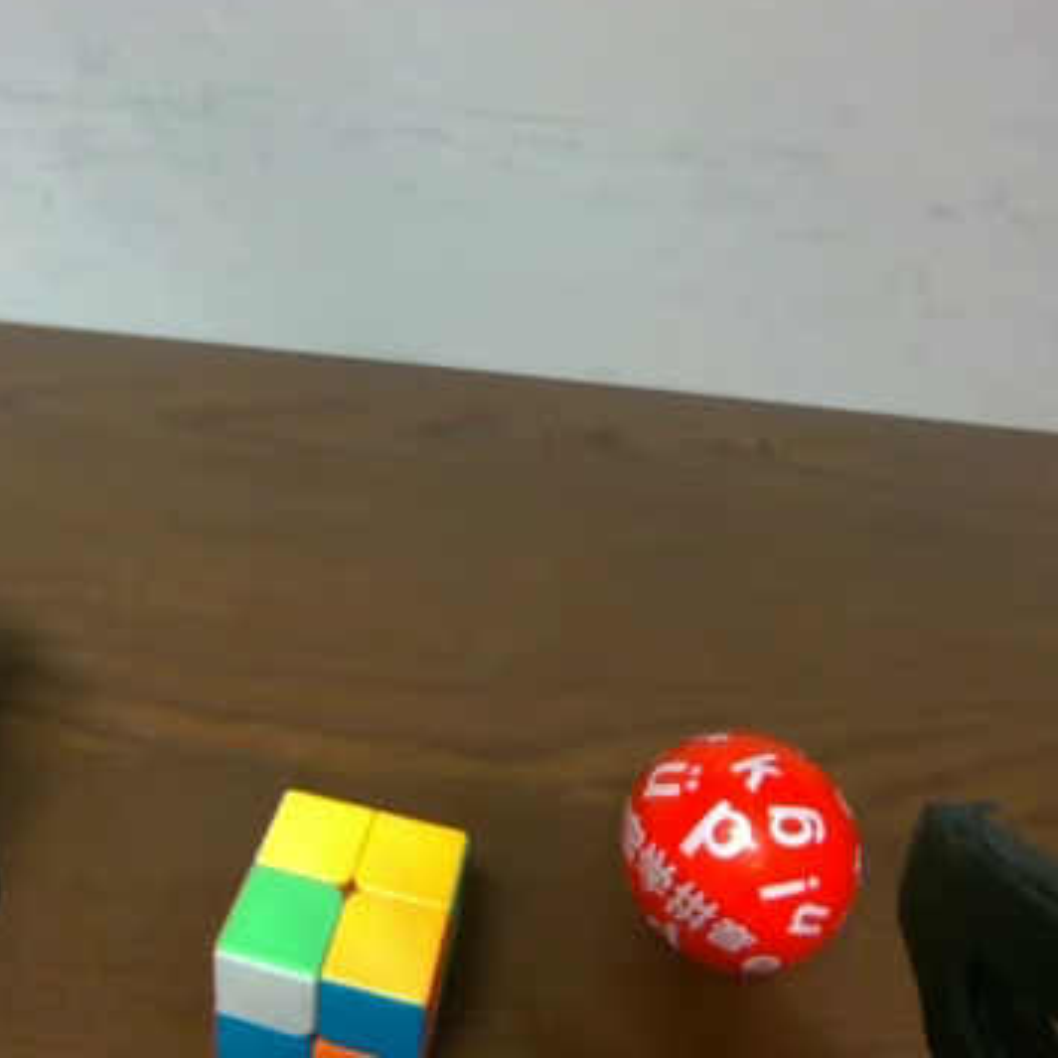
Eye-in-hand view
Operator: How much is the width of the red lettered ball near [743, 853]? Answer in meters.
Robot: 0.059 meters
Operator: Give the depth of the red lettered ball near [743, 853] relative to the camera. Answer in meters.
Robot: 0.241 meters
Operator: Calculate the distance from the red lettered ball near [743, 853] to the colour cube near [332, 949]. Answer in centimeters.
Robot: 10.4 centimeters
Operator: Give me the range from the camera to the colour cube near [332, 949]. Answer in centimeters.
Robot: 21.2 centimeters
